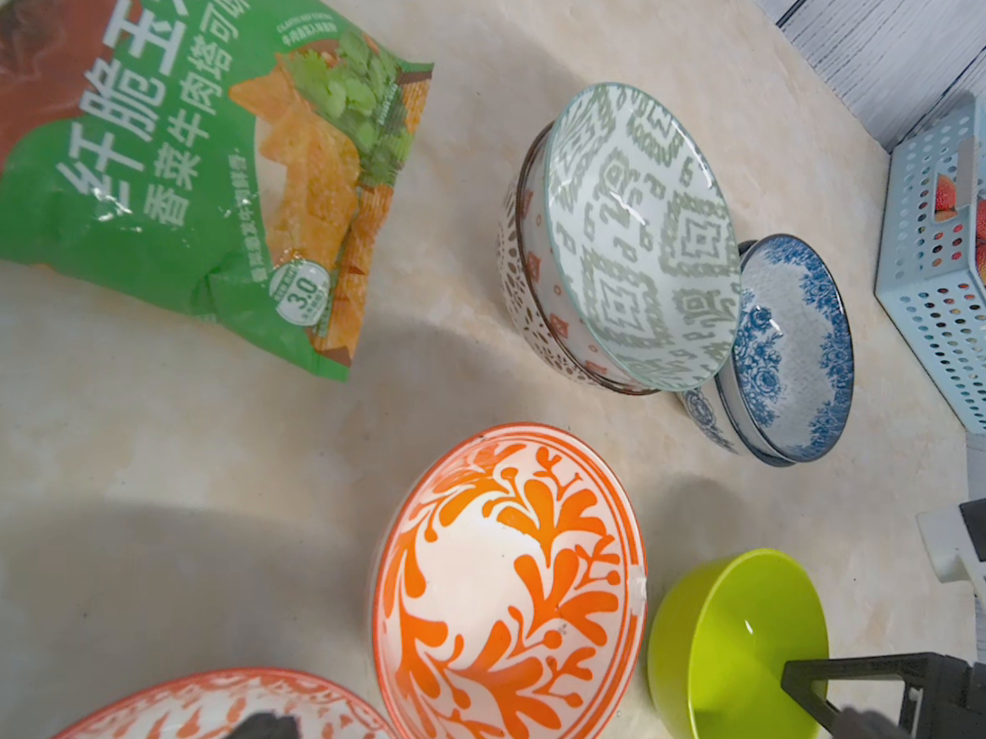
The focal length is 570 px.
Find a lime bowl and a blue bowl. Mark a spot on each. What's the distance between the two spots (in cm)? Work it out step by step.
Lime bowl: at (739, 620), depth ≈ 32.2 cm
Blue bowl: at (790, 366), depth ≈ 35.1 cm
Offset in the image plane ≈ 14.2 cm
Depth offset = 35.1 - 32.2 = 2.9 cm
Straight-line distance = sqrt(offset in the image plane^2 + depth offset^2) = sqrt(14.2^2 + 2.9^2) = 14.5 cm
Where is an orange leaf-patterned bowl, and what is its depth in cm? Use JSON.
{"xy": [507, 617], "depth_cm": 23.8}
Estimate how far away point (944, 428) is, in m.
0.63
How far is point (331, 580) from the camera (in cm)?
20.9
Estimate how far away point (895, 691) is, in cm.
47.8
